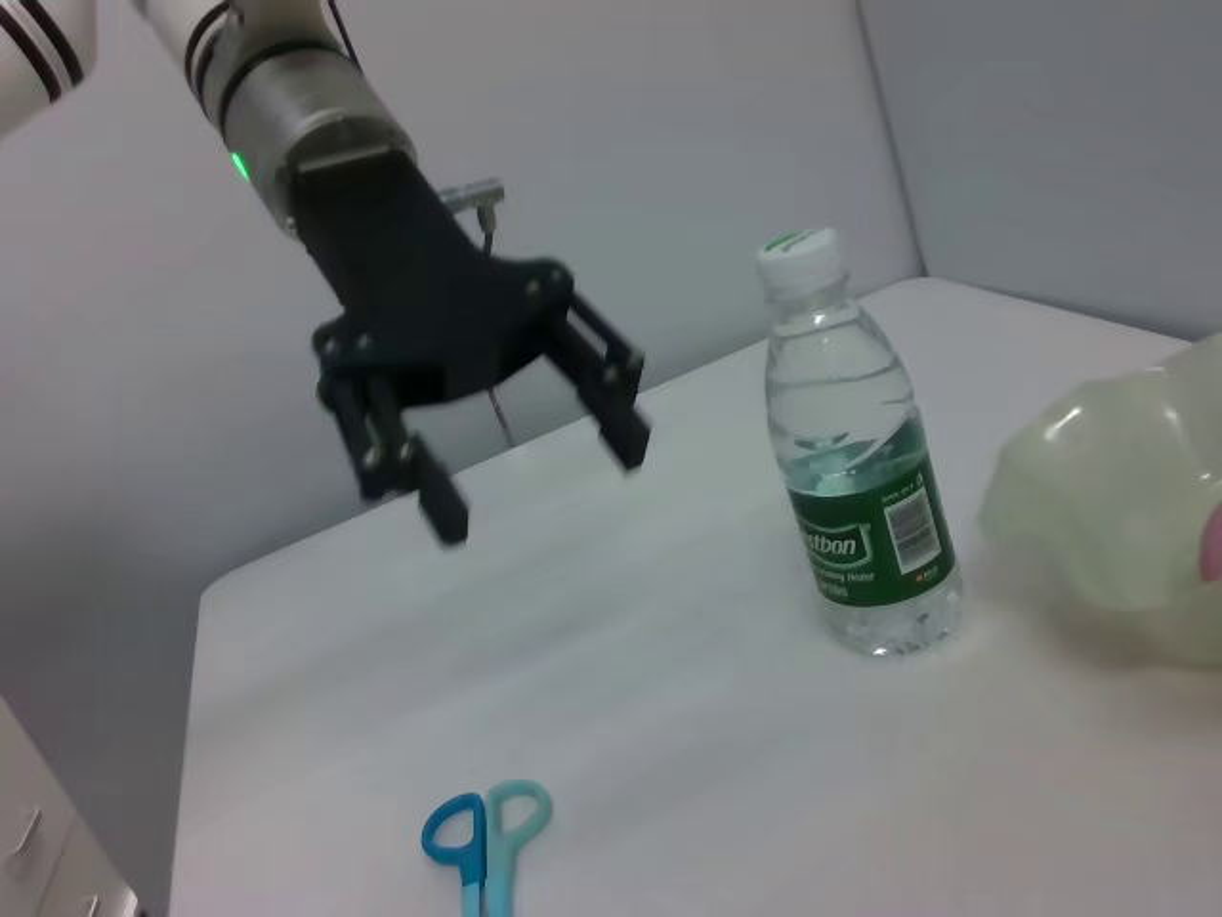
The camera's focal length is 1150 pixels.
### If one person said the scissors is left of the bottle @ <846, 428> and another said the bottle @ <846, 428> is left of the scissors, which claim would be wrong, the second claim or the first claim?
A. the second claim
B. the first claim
A

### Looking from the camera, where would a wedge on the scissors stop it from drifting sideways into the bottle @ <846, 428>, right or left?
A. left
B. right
B

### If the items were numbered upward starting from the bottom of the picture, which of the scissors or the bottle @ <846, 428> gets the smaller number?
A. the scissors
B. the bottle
A

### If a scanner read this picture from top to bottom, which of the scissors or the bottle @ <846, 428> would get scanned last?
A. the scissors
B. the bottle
A

